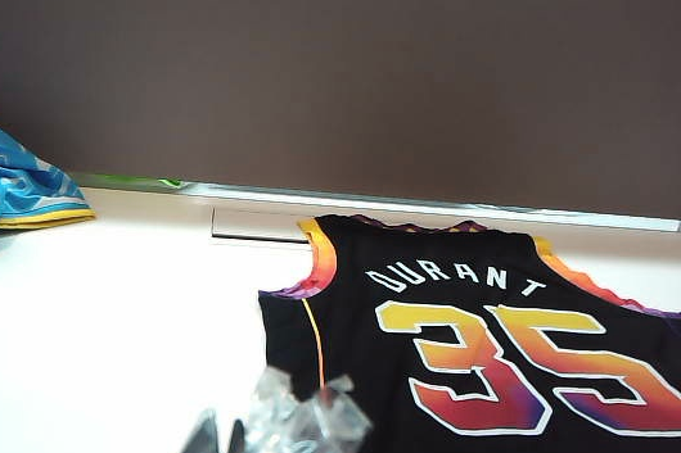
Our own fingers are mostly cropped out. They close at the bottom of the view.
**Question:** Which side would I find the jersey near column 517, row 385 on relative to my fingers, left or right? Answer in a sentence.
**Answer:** For alignment with the jersey near column 517, row 385, the direction of travel is right.

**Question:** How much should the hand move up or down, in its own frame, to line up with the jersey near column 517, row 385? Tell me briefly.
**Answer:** The gripper should go 258 mm down.

